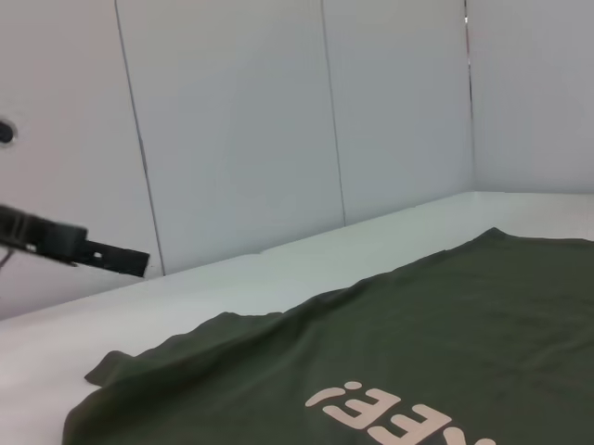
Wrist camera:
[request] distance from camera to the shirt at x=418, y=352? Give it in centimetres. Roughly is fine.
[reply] about 48cm
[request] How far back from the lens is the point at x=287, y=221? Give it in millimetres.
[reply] about 1049mm
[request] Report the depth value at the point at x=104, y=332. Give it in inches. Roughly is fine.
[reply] about 26in
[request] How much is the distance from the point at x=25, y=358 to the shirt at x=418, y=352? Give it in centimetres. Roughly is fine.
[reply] about 41cm
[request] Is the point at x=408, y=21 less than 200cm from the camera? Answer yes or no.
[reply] yes
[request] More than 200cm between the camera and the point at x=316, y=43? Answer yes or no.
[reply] no
